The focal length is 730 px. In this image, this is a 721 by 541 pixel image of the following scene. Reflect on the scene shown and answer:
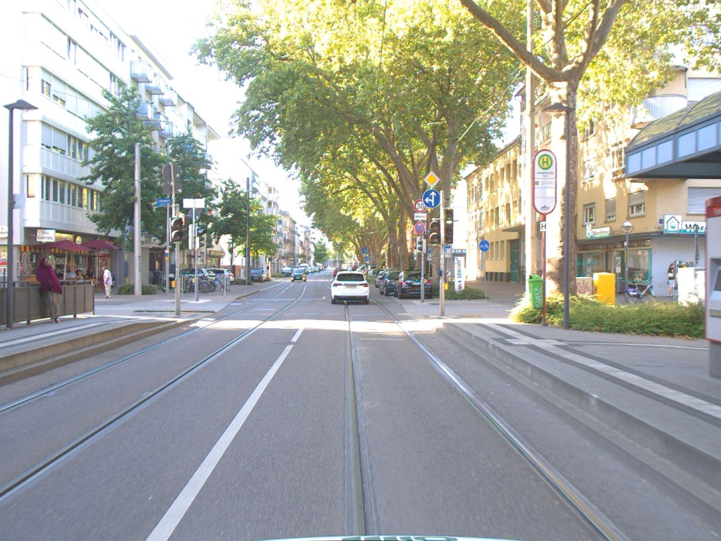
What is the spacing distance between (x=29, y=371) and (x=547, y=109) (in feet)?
36.0

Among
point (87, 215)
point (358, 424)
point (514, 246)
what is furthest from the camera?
point (514, 246)

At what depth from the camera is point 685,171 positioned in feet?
28.5

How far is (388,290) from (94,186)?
1971 cm

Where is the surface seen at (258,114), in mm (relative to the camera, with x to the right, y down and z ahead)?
(-5805, -8481, 41484)

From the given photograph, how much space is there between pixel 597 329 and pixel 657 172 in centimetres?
697

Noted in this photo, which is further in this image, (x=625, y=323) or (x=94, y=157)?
(x=94, y=157)

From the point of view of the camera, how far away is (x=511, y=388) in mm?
9468

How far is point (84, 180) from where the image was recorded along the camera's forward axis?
1612 inches

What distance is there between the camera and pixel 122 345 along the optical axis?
47.8 feet

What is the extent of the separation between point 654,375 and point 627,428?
2315 mm

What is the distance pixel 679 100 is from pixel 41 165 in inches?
1304

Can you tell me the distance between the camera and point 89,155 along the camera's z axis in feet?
150

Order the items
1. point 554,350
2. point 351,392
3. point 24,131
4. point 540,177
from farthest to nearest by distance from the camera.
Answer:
point 24,131, point 540,177, point 554,350, point 351,392

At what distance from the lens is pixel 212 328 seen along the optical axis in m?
19.6

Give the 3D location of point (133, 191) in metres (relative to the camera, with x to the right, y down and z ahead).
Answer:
(-12.34, -4.10, 39.54)

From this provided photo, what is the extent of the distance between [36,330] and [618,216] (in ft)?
117

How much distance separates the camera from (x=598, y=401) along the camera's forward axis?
7.07m

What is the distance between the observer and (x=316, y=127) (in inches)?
1454

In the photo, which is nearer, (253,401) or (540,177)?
(253,401)

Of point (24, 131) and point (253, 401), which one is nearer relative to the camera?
point (253, 401)

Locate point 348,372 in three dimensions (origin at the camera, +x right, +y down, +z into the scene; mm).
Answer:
(-181, 1470, 10993)

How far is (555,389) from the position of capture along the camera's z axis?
27.8 ft
